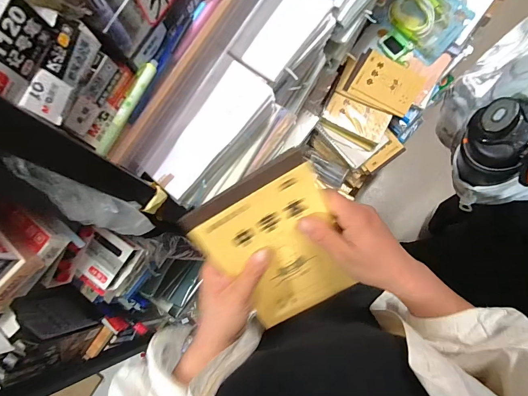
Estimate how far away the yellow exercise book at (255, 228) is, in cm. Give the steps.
Opposite edges: (239, 181), (317, 304)
Actual size ~ 15.8 cm
Apparent size = sqrt((317 - 239)**2 + (304 - 181)**2) = 146 px
Focal length ~ 320 px
Distance = focal length * actual size / apparent size = 320 * 15.8 / 146 = 34.6 cm
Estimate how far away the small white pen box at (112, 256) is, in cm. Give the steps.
Opposite edges: (120, 236), (92, 286)
Actual size ~ 7.9 cm
Apparent size = sqrt((120 - 92)**2 + (286 - 236)**2) = 57 px
Distance = focal length * actual size / apparent size = 320 * 7.9 / 57 = 44.4 cm
